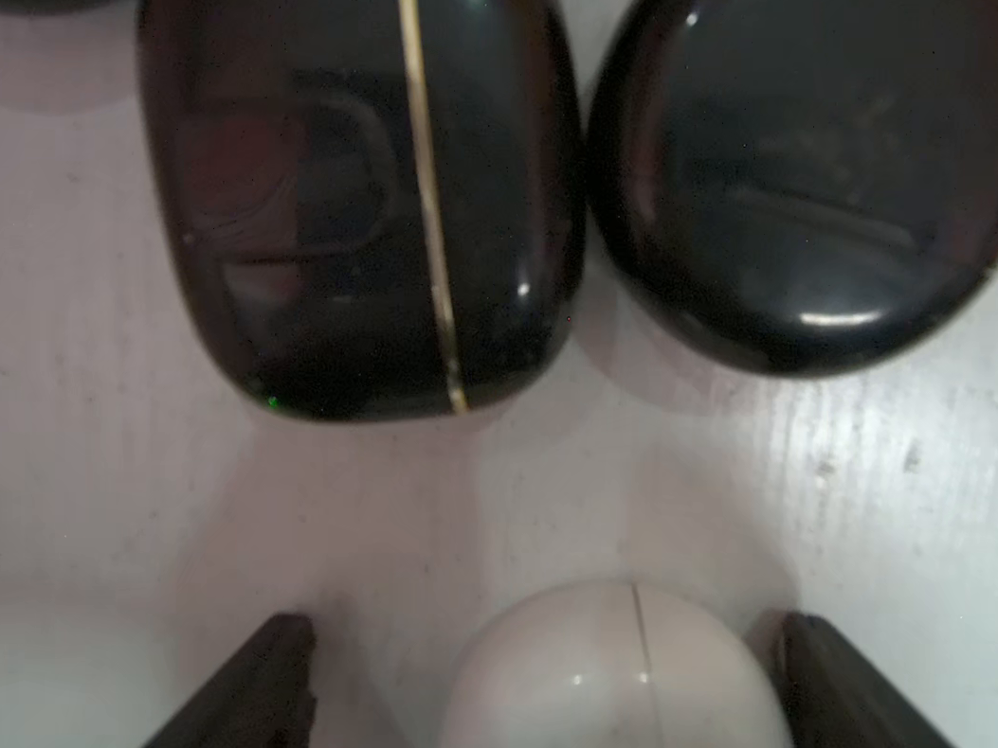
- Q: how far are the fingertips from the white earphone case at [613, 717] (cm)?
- 1.9 centimetres
